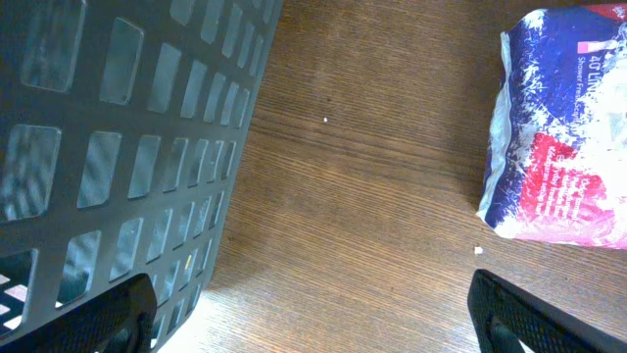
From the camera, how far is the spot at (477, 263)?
Roughly 23.9 cm
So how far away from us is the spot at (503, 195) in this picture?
Roughly 19.0 cm
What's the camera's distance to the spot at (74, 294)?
Roughly 11.7 cm
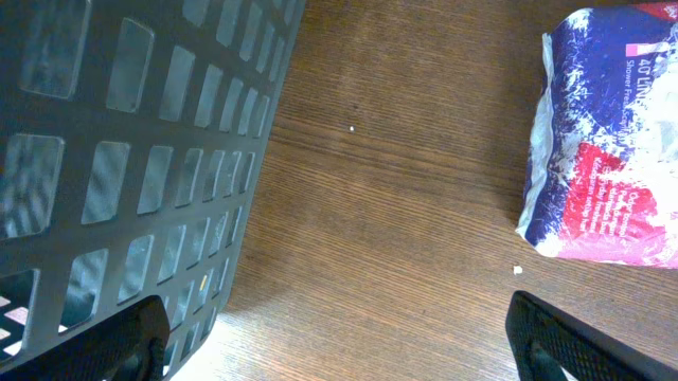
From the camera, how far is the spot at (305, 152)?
Roughly 26.8 cm
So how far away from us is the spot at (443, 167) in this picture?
Roughly 24.6 cm
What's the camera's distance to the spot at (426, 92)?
Roughly 24.7 cm
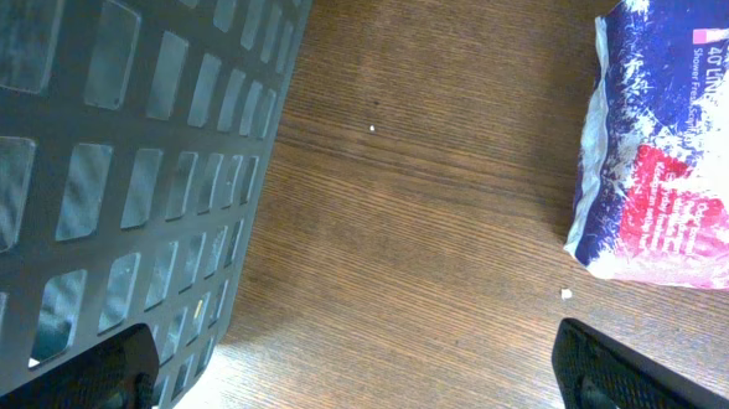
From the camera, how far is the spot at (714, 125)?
Roughly 16.7 cm
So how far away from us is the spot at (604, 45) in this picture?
Roughly 19.6 cm
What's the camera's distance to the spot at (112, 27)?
Roughly 10.2 cm
